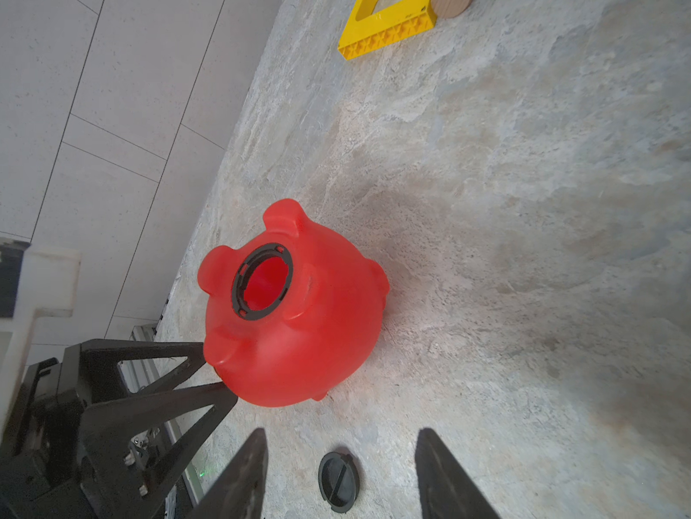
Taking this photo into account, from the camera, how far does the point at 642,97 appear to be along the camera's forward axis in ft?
0.518

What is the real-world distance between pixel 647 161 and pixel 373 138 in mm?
182

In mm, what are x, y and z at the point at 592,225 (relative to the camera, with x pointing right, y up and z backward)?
(131, 17, -158)

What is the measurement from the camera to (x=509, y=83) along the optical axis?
0.669 ft

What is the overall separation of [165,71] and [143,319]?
1.352ft

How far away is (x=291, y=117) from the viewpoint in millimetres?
364

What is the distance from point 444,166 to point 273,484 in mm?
289

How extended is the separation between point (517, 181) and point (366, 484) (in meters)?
0.214

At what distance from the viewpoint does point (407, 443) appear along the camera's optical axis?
18.8 cm

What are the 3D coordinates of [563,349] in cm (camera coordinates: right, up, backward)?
(11.4, -4.4, -15.2)

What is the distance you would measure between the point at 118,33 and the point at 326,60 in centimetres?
31.9

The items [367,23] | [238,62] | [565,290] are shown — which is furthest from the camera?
[238,62]

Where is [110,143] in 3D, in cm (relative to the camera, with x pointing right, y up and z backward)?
(-36.1, 16.5, -45.0)

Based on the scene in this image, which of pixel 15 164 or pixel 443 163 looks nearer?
pixel 443 163

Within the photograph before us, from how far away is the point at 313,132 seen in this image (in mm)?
331

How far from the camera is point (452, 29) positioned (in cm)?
24.3

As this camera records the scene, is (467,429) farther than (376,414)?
No

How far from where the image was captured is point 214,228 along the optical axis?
432 millimetres

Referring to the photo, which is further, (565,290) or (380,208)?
(380,208)

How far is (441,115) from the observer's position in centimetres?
23.1

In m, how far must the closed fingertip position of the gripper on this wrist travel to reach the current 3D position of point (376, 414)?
0.127

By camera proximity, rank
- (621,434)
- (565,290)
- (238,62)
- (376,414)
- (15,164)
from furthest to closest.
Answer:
(238,62) > (15,164) > (376,414) > (565,290) > (621,434)

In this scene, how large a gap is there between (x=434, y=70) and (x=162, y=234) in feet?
1.672

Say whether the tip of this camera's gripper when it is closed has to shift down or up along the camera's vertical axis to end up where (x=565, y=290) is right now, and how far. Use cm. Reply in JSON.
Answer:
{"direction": "up", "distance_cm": 3.9}

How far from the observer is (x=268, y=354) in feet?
0.438

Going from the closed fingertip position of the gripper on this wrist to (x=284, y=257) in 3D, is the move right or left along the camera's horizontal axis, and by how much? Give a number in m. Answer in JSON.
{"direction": "left", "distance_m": 0.030}

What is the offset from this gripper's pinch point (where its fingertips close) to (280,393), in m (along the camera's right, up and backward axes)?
(-0.032, -0.008, -0.052)
